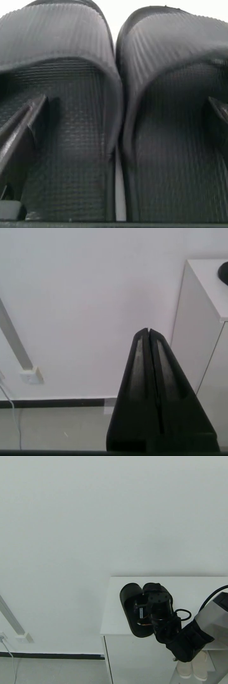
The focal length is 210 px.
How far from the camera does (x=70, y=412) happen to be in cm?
107.5

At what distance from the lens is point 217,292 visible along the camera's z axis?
1.342ft

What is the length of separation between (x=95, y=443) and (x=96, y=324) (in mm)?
590

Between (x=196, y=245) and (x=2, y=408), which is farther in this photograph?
(x=2, y=408)

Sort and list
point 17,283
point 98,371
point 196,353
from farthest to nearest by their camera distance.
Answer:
1. point 98,371
2. point 17,283
3. point 196,353

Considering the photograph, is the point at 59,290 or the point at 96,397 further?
the point at 96,397

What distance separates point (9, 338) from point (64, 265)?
13.80 inches

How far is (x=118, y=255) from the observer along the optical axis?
563mm

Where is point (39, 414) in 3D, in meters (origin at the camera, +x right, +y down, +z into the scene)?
(-0.378, 0.369, 1.080)

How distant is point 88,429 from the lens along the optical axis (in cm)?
101.2

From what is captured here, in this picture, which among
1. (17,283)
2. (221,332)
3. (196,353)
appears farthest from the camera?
(17,283)

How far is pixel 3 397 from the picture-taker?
1.057 meters

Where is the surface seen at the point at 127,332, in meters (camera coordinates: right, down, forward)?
(0.050, -0.033, 0.744)

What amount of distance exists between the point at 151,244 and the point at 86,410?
0.844m

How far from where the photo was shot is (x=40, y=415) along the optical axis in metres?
1.077

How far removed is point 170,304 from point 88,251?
0.296m

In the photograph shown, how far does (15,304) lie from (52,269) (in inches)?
7.27

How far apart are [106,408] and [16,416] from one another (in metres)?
0.452

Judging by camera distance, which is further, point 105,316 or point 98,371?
point 98,371

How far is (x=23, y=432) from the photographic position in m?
1.030

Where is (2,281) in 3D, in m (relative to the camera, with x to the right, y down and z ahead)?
(-0.323, -0.174, 0.631)

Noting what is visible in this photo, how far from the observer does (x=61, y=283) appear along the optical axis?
62.6cm

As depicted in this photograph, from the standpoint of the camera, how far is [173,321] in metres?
0.704
